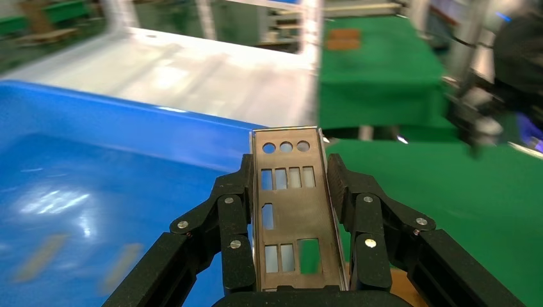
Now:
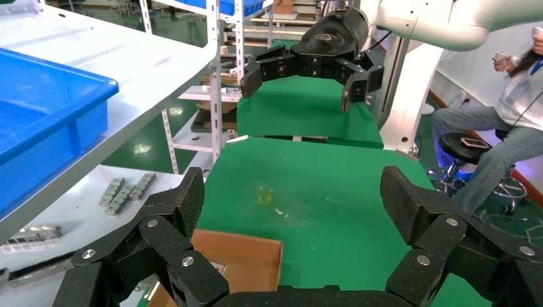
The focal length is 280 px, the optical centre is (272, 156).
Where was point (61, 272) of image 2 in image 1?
hidden
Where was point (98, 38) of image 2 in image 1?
[193, 57]
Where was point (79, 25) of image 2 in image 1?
[168, 44]
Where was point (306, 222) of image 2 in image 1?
hidden
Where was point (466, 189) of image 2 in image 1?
out of view
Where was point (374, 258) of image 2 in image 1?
[540, 290]
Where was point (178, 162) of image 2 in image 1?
hidden
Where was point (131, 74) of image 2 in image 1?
[247, 100]
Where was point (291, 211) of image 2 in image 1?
hidden
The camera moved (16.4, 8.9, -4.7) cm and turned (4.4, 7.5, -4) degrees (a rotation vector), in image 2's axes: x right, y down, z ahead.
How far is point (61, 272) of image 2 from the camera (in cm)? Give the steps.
Same point in image 1: hidden, so can't triangulate
Estimated depth ~ 60.9 cm
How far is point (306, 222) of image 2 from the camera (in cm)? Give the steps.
Same point in image 1: hidden, so can't triangulate
Estimated depth ~ 60.7 cm
